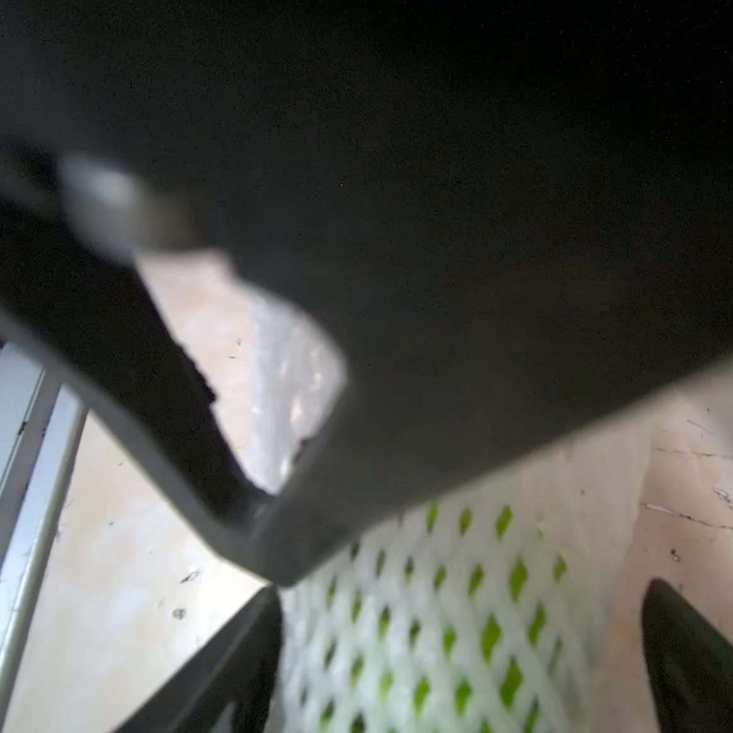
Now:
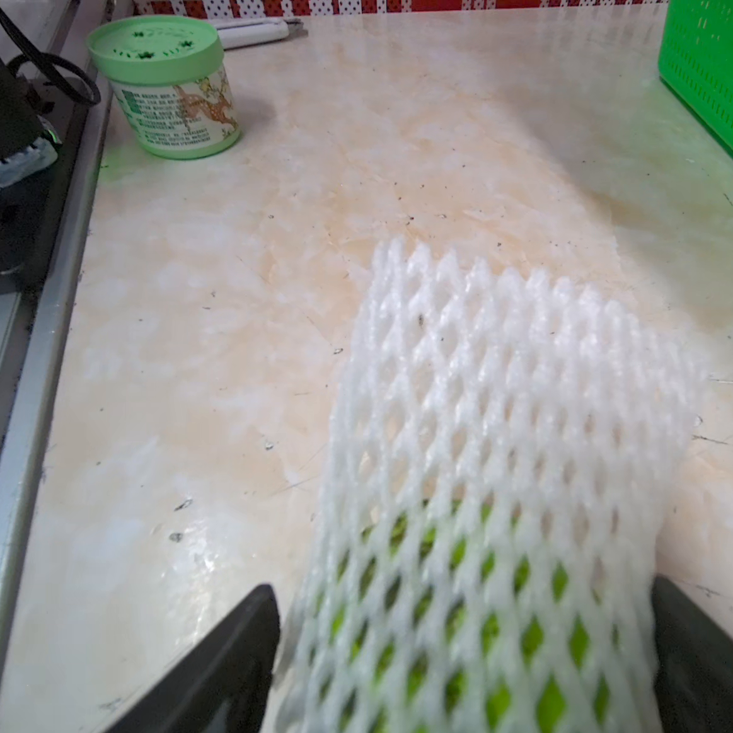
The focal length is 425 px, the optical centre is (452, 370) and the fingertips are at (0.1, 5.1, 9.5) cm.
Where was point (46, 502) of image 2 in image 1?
[58, 563]
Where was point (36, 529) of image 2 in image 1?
[45, 593]
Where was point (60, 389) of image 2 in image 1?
[83, 440]
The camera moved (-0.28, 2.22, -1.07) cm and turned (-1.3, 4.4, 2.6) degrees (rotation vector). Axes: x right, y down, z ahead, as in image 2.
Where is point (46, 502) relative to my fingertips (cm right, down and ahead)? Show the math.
Match in image 1: (58, 563)
Lens distortion: small
Without the rotation = (58, 563) rotated by (1.3, -4.4, -2.6) degrees = (7, 586)
Disparity in y = 586 − 502 = 84 px
Pixels from centre = 586 − 370 = 216 px
Depth = (focal length × move down − pixels from centre × move ahead) / disparity = (425 × 2.22 − 216 × (-1.07)) / 84 = (943.5 − (-231.12)) / 84 = 1174.62 / 84 = 14.0 cm
Right of the camera ≈ -13.5 cm
Down from the camera ≈ 4.1 cm
Offset = (right, down, depth) − fingertips = (-13.5, 4.1, 14.0) − (0.1, 5.1, 9.5) = (-13.6, -1.0, 4.5) cm
Between the fingers? no
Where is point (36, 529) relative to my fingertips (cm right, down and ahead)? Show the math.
Match in image 1: (45, 593)
Lens distortion: small
Without the rotation = (45, 593) rotated by (1.3, -4.4, -2.6) degrees = (-5, 618)
Disparity in y = 618 − 529 = 89 px
Pixels from centre = 618 − 370 = 248 px
Depth = (focal length × move down − pixels from centre × move ahead) / disparity = (425 × 2.22 − 248 × (-1.07)) / 89 = (943.5 − (-265.36)) / 89 = 1208.86 / 89 = 13.6 cm
Right of the camera ≈ -13.4 cm
Down from the camera ≈ 4.7 cm
Offset = (right, down, depth) − fingertips = (-13.4, 4.7, 13.6) − (0.1, 5.1, 9.5) = (-13.5, -0.4, 4.1) cm
Between the fingers? no
